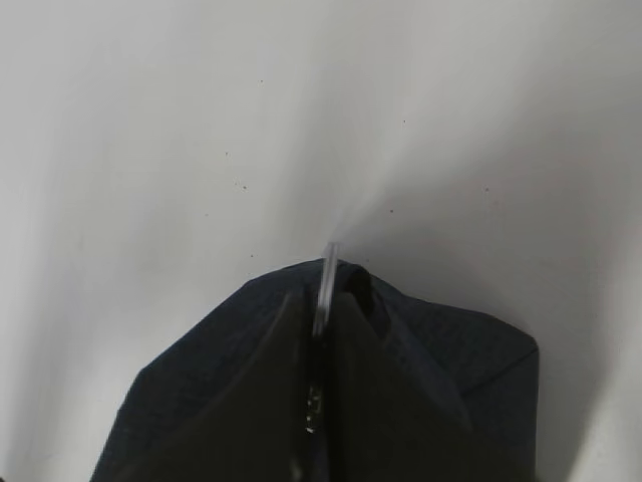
Where along the depth axis is point x=579, y=352, counting from the camera? A rough figure will do.
~24 centimeters

Can you estimate how far point x=404, y=439 is from point x=579, y=352? A rough figure will do.
~21 centimeters

What is the depth value of point x=404, y=439? A rough figure will do.
~6 centimeters

Estimate the distance from the camera to point x=599, y=283. A rough figure will do.
~23 centimeters

Can you tell how far point x=225, y=49 is from the camera? A rough figure will do.
~35 centimeters

Which one is closer to the lens, point x=572, y=136 or point x=404, y=128, in this image?
point x=572, y=136

Guess how far point x=383, y=42 is from the lens. A rough figure will do.
~29 centimeters

